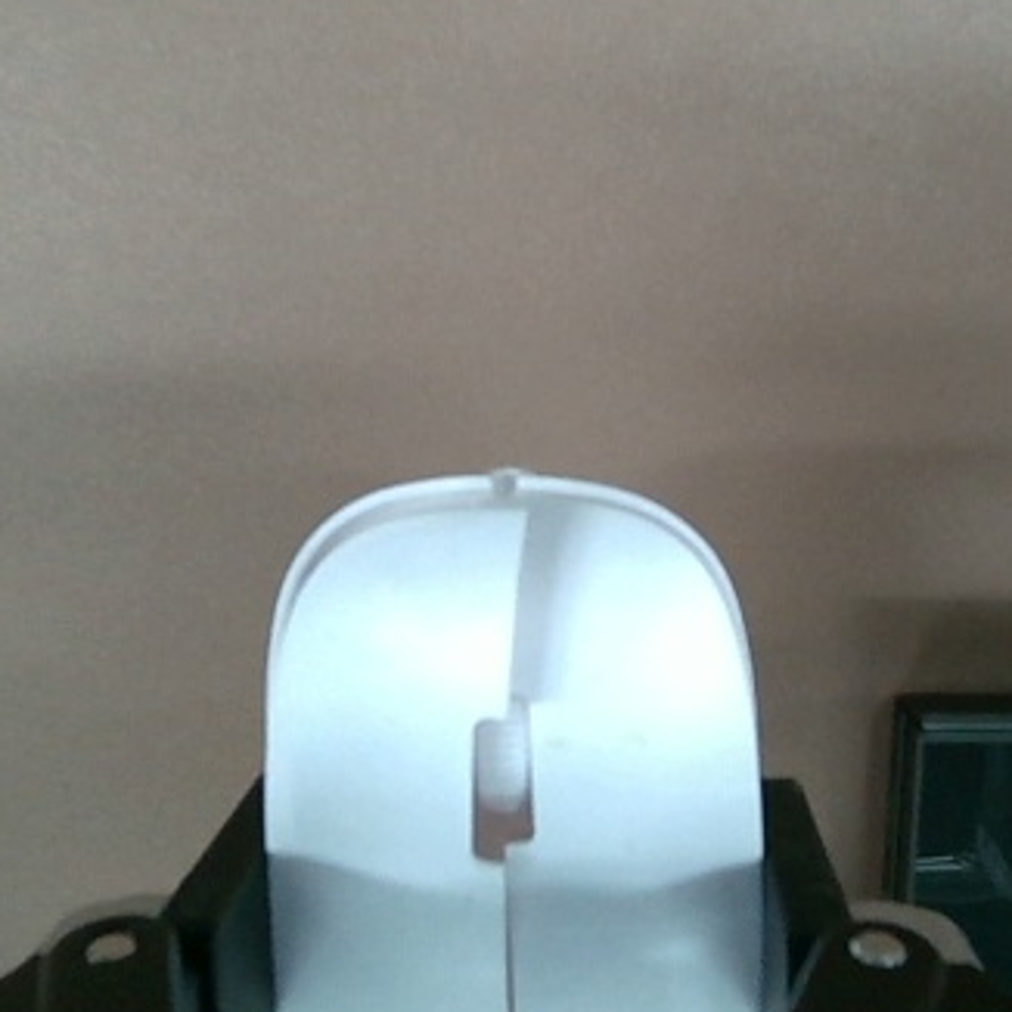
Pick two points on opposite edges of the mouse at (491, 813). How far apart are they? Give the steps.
Real size ≈ 5.4 cm
Opposite edges: (265, 813), (759, 813)
Apparent size = 759 - 265 = 494 px
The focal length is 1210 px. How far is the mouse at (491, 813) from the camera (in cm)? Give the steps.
Distance = focal length × real size / apparent size = 1210 × 5.4 / 494 = 13.2 cm
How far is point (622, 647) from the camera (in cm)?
13.1
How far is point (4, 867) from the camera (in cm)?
24.0
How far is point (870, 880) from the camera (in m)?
0.246
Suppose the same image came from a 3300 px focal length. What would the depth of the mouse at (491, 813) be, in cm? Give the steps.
Distance = focal length × real size / apparent size = 3300 × 5.4 / 494 = 36.1 cm
